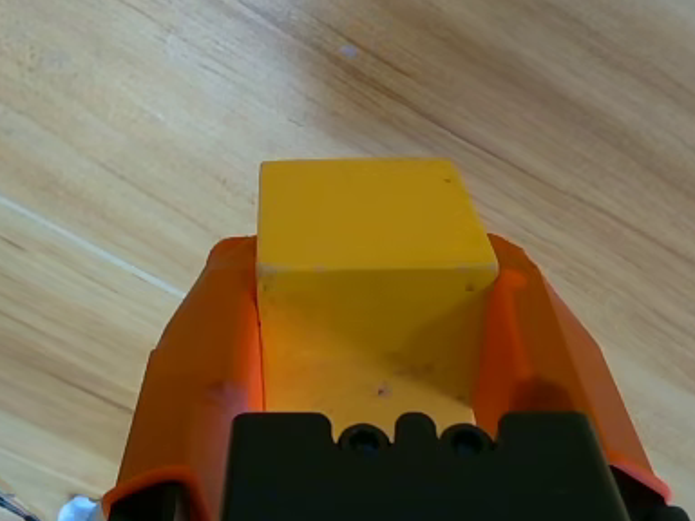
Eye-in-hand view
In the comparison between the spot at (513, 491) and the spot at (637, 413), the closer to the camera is the spot at (513, 491).
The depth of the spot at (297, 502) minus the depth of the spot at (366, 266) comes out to -4.4 centimeters.
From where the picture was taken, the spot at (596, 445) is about 8.0 centimeters away.
